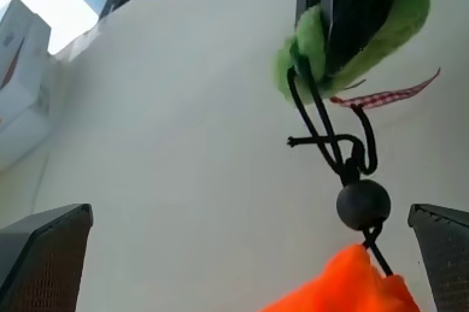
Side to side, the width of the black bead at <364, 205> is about 16mm.
